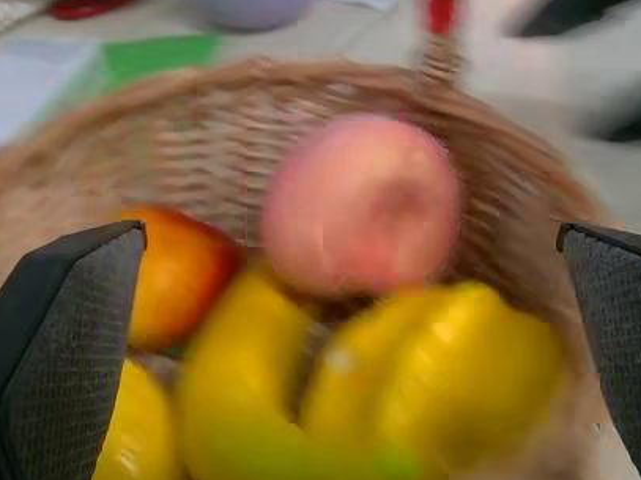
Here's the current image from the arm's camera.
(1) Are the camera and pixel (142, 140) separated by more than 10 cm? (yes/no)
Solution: yes
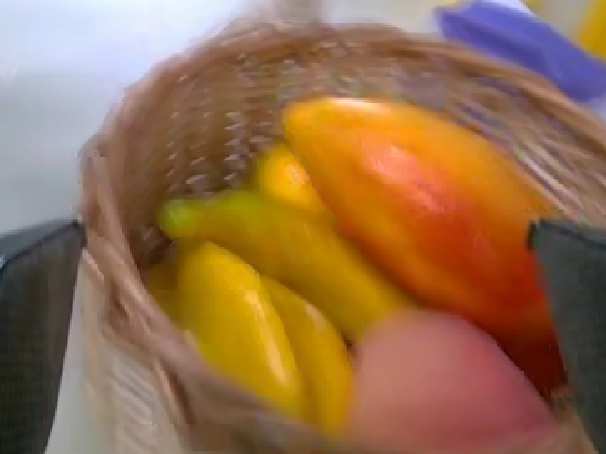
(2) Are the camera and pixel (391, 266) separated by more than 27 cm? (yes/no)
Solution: no
